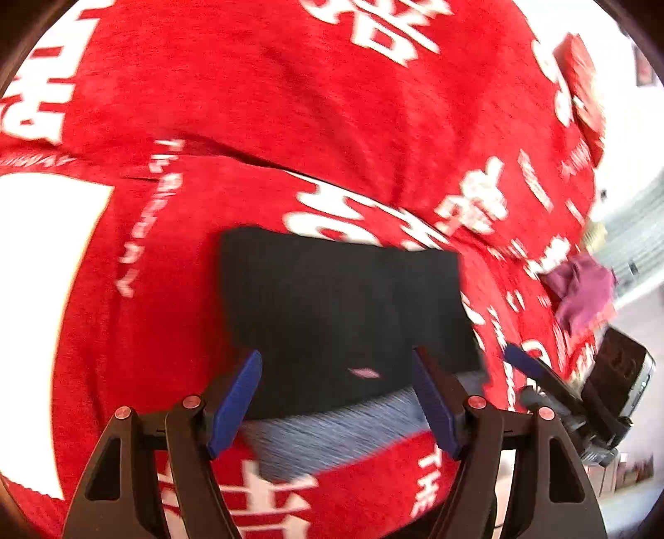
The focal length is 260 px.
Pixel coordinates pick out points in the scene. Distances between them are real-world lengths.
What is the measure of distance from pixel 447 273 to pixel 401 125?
220 mm

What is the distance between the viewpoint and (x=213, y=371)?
195mm

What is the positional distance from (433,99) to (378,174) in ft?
0.506

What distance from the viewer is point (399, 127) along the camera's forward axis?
0.313 m

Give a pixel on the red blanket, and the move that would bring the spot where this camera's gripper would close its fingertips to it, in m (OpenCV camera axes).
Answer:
(290,104), offset (-0.054, -0.257, 0.132)

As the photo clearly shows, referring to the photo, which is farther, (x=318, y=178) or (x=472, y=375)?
(x=318, y=178)

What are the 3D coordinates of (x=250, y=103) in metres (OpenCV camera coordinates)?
(-0.103, -0.221, 0.250)

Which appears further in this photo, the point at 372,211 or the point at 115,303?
the point at 372,211

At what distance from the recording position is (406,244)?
0.412 meters

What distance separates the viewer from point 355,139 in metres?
0.317

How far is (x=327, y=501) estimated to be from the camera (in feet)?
0.577

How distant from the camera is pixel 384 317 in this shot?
0.733 ft

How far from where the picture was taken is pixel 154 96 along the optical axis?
0.638 feet

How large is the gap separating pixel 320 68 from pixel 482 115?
0.930 feet

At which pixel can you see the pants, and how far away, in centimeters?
(344, 315), 20.9 centimeters

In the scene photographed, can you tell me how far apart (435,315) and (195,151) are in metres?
0.368

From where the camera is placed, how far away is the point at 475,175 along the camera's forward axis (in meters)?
0.405

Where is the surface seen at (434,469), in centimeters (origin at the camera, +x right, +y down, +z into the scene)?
(12.5, 23.3, 23.8)

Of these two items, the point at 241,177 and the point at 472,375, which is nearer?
the point at 472,375

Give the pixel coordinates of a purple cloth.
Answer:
(581,290)
